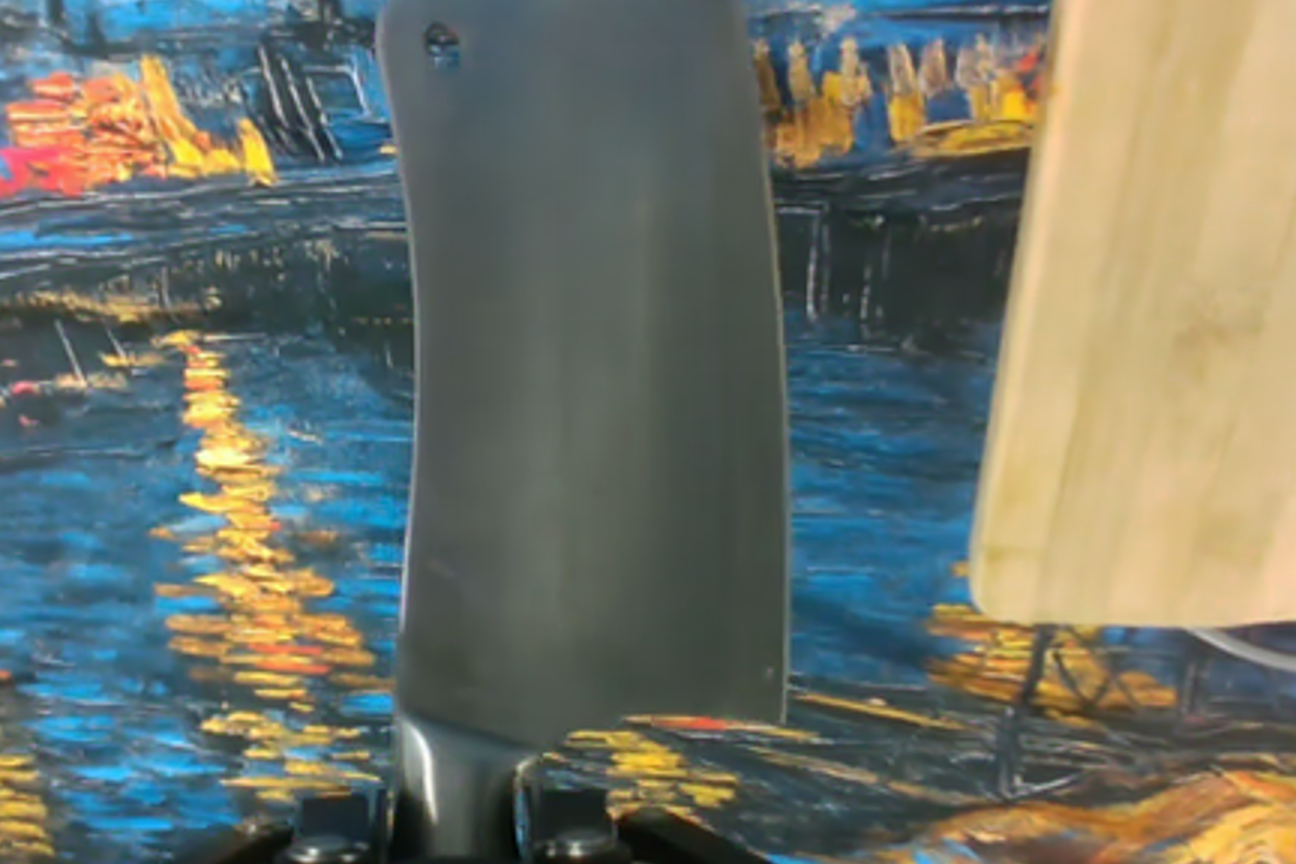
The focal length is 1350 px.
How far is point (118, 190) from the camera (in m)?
0.372
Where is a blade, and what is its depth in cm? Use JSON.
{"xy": [553, 97], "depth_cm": 32.6}
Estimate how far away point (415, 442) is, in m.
0.397
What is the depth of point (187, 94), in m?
0.350
